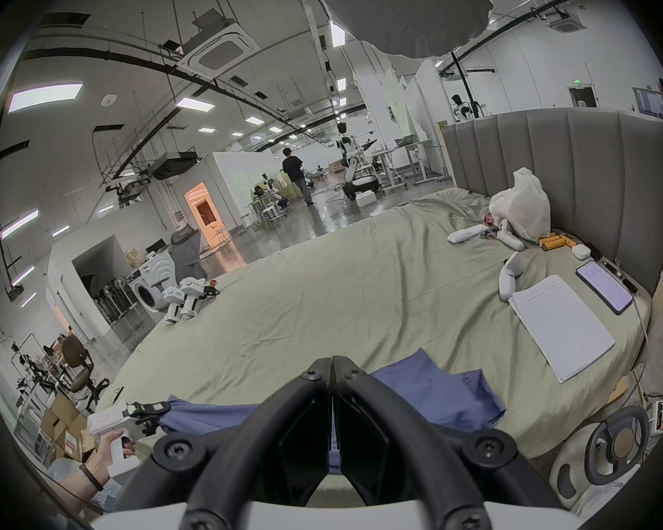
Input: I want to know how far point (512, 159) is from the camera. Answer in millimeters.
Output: 508 mm
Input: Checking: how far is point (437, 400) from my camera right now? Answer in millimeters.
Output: 261 mm
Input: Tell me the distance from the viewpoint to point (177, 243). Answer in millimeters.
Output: 2123 mm
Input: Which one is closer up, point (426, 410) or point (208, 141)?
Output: point (426, 410)
